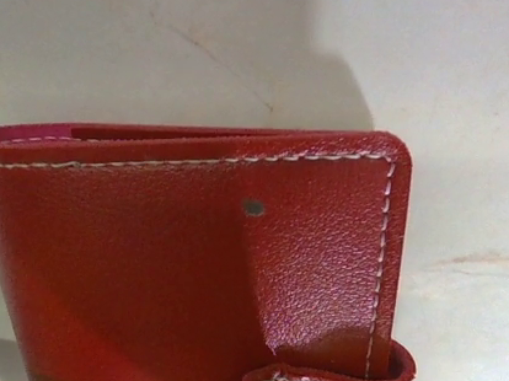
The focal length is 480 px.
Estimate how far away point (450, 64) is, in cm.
7.6
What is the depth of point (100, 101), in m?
0.089
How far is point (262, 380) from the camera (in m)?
0.087
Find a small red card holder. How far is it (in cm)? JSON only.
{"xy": [186, 269], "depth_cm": 8.0}
